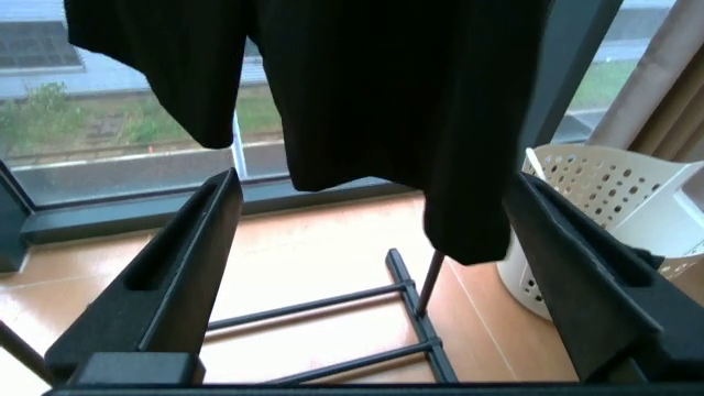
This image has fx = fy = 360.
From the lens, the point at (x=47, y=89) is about 87 centimeters away.
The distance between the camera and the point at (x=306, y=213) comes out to 117 centimeters.
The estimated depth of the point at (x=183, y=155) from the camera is 105 centimeters.
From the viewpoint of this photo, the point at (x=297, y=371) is 81 centimeters away.
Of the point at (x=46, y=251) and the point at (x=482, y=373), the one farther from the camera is the point at (x=46, y=251).
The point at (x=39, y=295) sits 92 centimeters from the camera.
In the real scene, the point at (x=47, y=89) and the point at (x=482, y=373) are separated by 124 centimeters, point to point.
